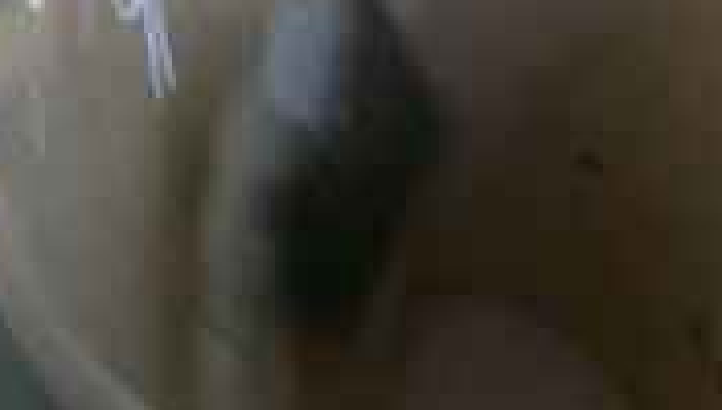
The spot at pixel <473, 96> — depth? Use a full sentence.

The camera sees the spot at pixel <473, 96> at a depth of 13 cm.

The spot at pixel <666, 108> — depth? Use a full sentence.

The camera sees the spot at pixel <666, 108> at a depth of 11 cm.

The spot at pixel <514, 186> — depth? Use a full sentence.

The camera sees the spot at pixel <514, 186> at a depth of 14 cm.

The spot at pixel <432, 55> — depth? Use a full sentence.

The camera sees the spot at pixel <432, 55> at a depth of 12 cm.

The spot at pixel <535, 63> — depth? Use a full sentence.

The camera sees the spot at pixel <535, 63> at a depth of 12 cm.

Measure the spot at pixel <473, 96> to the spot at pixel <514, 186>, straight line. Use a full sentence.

Going straight from the spot at pixel <473, 96> to the spot at pixel <514, 186> covers 2 cm.

